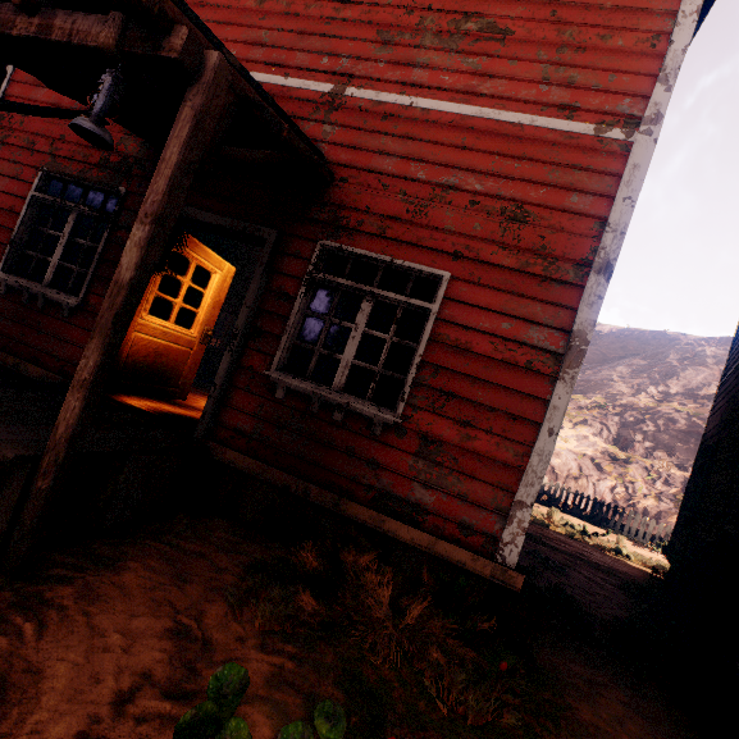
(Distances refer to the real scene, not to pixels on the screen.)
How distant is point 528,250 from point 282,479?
316 cm

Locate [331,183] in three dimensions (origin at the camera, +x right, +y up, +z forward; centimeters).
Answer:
(-40, 195, 439)

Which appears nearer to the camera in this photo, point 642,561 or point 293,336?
point 293,336

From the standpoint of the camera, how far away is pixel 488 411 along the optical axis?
369cm

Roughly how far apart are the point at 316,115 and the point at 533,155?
91.8 inches

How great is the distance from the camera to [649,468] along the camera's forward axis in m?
22.1

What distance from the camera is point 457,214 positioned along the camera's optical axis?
4.02m

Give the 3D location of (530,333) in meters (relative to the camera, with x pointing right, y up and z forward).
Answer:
(1.46, 0.32, 3.71)

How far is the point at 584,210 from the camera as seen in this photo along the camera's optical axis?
148 inches

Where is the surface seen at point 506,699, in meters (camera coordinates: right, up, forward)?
(0.94, -2.27, 2.74)

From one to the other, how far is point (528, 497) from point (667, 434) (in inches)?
1093

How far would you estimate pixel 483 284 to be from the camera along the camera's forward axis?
152 inches

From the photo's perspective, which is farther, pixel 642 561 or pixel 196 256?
pixel 642 561

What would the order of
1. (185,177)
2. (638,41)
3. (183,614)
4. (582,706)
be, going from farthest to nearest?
(638,41)
(582,706)
(185,177)
(183,614)

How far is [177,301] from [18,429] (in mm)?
3052

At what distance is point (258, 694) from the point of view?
2.06m

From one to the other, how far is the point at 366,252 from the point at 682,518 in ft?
30.7

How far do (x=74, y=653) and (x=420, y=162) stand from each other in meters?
4.57

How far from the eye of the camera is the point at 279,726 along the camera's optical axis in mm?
1896

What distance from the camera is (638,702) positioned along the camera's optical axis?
3359mm

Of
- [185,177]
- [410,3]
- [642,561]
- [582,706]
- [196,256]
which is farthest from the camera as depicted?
[642,561]

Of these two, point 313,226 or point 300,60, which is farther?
point 300,60

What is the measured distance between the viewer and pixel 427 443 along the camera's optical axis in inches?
148
